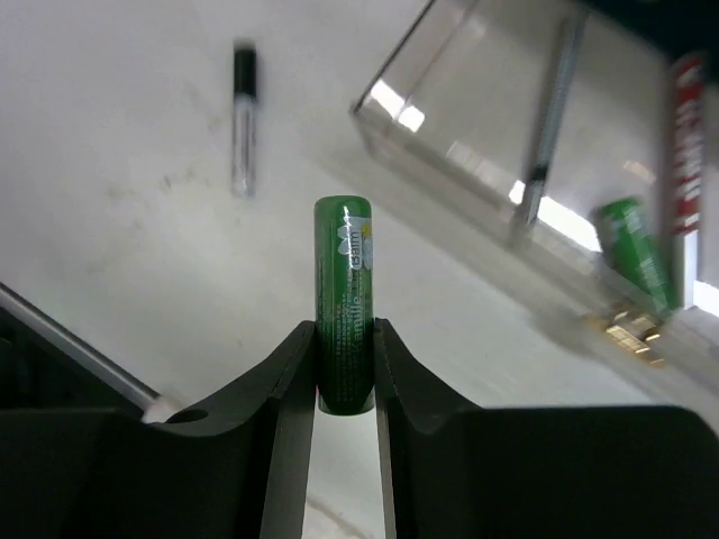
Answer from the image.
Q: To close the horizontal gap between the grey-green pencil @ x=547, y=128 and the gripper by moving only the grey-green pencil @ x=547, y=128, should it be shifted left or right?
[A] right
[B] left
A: B
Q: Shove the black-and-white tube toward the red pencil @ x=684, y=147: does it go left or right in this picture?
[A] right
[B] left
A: A
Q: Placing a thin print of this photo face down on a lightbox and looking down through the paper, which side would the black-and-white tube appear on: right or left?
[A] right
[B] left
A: A
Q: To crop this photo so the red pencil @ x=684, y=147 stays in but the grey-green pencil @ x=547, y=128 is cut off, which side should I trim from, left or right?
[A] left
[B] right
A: A
